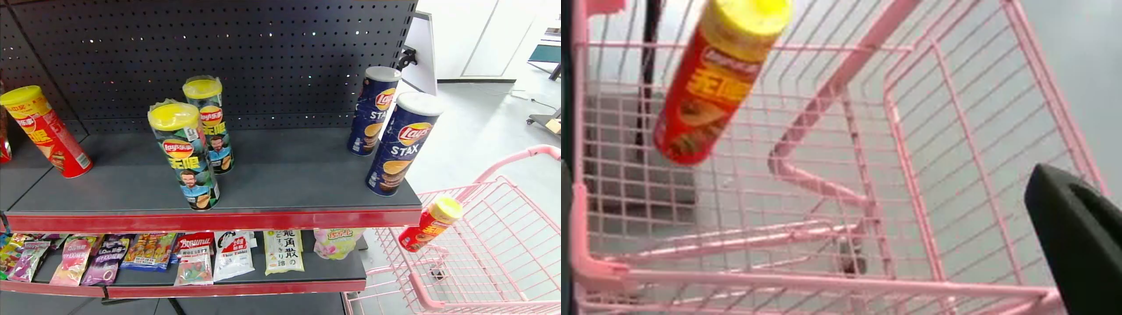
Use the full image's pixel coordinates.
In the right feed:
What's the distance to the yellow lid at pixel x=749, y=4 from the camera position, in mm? about 482mm
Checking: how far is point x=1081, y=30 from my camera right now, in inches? about 88.9in
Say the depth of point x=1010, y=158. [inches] about 66.9in
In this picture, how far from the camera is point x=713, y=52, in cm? about 49.8cm
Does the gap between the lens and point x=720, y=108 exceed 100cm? no
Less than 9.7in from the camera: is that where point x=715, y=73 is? no
